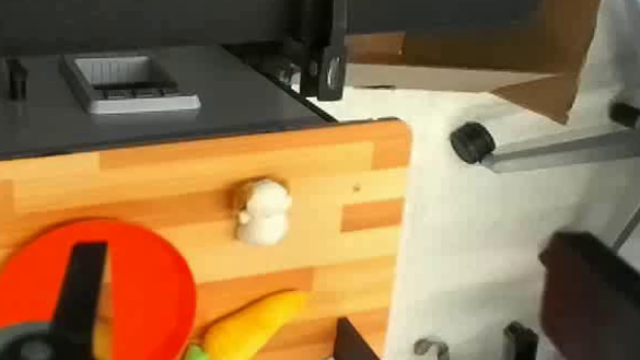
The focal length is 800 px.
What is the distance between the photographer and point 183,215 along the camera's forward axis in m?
0.68

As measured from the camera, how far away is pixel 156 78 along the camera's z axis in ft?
2.88

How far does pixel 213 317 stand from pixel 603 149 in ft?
4.00

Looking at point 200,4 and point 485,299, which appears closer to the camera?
point 200,4

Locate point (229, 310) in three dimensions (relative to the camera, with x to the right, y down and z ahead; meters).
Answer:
(-0.086, 0.122, 0.747)

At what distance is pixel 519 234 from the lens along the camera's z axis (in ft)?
6.14

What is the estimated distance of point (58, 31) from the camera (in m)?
0.46

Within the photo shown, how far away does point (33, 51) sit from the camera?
1.508ft

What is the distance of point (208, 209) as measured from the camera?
27.10 inches

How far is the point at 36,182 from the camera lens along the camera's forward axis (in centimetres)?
61.0

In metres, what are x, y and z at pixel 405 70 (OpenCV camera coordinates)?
(0.114, -0.151, 1.140)

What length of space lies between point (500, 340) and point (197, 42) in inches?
65.20

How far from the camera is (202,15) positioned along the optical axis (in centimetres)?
49.7

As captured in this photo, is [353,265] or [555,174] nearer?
[353,265]

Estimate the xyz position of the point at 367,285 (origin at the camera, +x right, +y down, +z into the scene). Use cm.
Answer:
(4.4, 10.3, 80.0)

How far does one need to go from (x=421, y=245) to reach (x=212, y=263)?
1.10 m

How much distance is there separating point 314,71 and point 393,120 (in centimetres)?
25.3

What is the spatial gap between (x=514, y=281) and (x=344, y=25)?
1531mm

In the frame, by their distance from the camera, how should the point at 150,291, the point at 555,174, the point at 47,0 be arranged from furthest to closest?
the point at 555,174, the point at 150,291, the point at 47,0

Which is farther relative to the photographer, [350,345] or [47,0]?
[350,345]

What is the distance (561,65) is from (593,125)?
0.73 meters

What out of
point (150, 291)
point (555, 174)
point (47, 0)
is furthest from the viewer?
point (555, 174)

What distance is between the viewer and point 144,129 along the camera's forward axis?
71.0 cm
